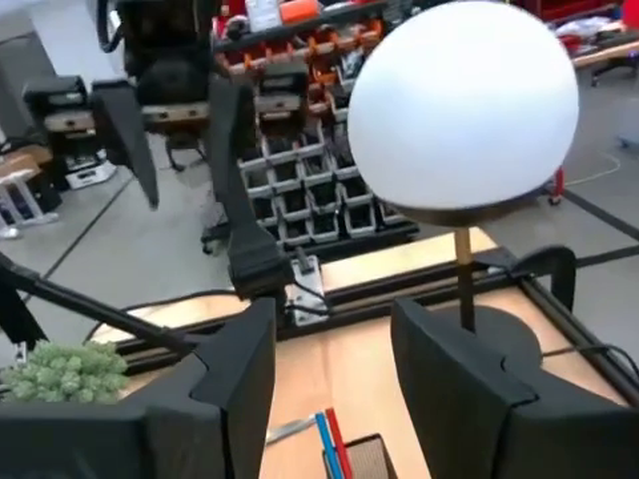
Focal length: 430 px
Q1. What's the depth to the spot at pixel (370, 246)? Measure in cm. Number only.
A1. 226.5

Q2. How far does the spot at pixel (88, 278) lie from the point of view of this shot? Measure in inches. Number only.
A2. 109.4

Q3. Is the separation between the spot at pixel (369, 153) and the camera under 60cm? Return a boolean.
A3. True

